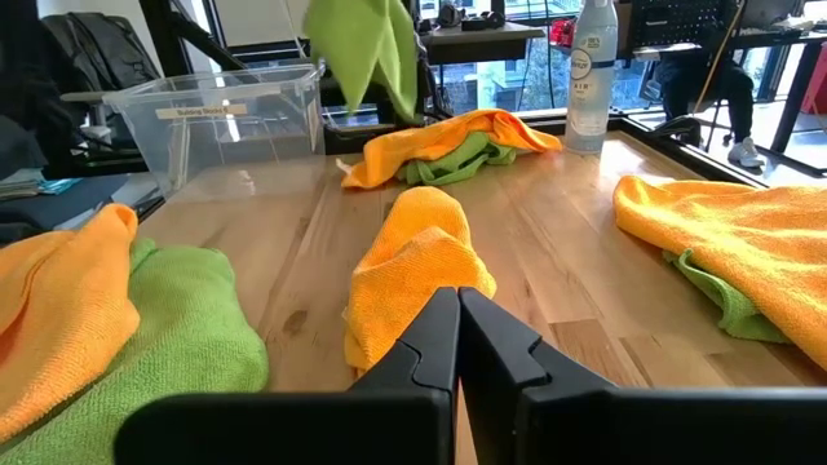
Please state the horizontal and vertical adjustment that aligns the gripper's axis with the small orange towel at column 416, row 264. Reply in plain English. Shift 1.4 centimetres to the left and 6.9 centimetres down.
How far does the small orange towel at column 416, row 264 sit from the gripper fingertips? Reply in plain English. I estimate 18.8 centimetres.
